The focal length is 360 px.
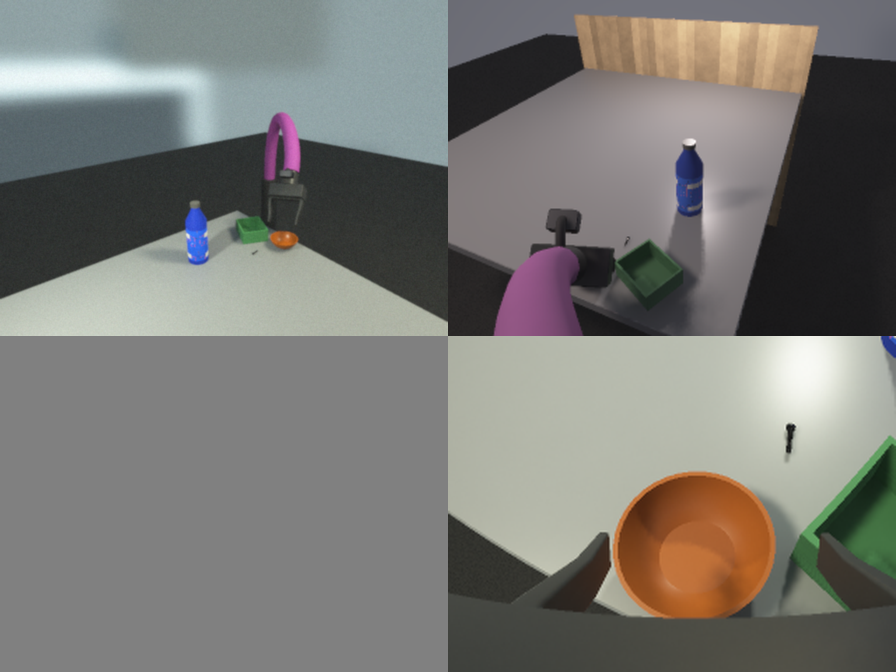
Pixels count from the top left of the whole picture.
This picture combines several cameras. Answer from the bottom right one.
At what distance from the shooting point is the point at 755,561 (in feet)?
0.688

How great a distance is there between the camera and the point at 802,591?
21.1 centimetres

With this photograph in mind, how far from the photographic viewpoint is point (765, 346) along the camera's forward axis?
30.8 cm

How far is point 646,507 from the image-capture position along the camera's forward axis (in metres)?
0.230

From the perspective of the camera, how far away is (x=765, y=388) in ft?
0.937

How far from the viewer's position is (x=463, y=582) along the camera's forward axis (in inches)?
46.07

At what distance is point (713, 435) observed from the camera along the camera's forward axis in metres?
0.273

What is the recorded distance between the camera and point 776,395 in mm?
281

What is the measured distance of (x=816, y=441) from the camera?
0.255 meters
